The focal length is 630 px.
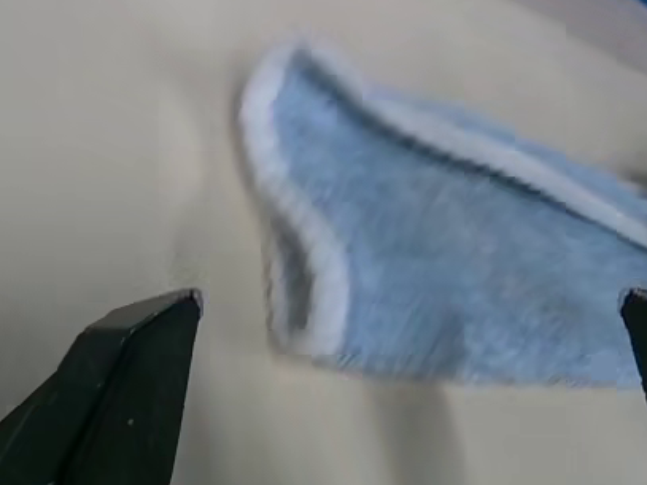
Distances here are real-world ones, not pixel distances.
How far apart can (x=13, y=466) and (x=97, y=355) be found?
0.016 m

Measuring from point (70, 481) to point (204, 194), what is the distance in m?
0.105

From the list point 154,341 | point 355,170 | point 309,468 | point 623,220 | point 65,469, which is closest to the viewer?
point 65,469

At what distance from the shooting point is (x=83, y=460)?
63 mm

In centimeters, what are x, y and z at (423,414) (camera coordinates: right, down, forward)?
(2.5, 4.4, 15.5)

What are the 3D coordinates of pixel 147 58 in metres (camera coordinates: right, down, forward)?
(-0.048, -0.051, 0.179)

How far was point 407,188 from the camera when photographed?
0.643 feet

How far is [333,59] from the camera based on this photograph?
20.1 cm

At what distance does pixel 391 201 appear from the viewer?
18.9 cm

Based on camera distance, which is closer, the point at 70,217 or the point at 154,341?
the point at 154,341

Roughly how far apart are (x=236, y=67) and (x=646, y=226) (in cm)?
17.5

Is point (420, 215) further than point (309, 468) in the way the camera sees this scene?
Yes

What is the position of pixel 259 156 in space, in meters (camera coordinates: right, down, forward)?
(-0.017, -0.023, 0.172)

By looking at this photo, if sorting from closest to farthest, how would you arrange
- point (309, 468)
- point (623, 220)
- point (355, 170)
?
point (309, 468)
point (355, 170)
point (623, 220)

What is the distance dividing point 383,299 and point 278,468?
0.181 ft

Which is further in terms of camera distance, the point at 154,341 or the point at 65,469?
the point at 154,341

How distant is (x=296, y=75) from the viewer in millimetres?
197

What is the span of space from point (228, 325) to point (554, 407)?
0.334 feet

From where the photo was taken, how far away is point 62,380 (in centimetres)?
7.0

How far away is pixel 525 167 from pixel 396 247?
7.3 centimetres

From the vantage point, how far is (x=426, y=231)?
18.9 centimetres

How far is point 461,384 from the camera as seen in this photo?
0.167m

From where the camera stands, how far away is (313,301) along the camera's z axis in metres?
0.152
